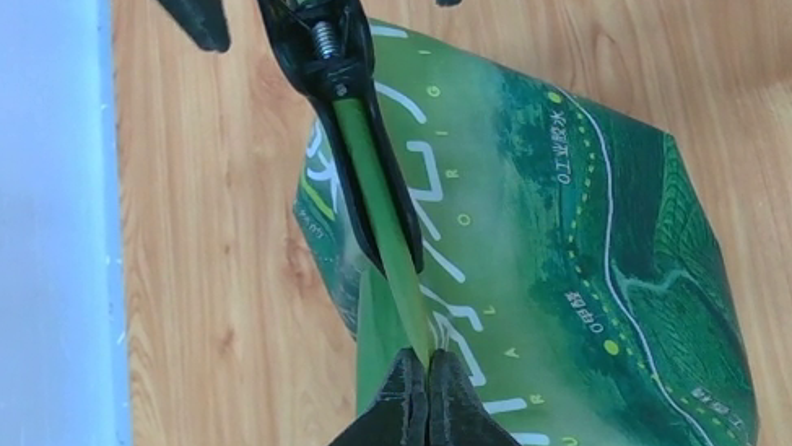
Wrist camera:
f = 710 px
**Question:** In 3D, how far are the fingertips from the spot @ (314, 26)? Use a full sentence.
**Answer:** From the fingertips, the distance to the spot @ (314, 26) comes to 0.081 m.

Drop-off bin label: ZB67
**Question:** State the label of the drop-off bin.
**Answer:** The drop-off bin label is ZB67.

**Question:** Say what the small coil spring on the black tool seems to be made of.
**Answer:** Metal

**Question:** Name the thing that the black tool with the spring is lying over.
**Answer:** A green printed bag

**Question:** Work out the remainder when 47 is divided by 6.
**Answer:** The remainder is 5.

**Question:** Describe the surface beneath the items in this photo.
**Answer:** Light brown wood-grain surface

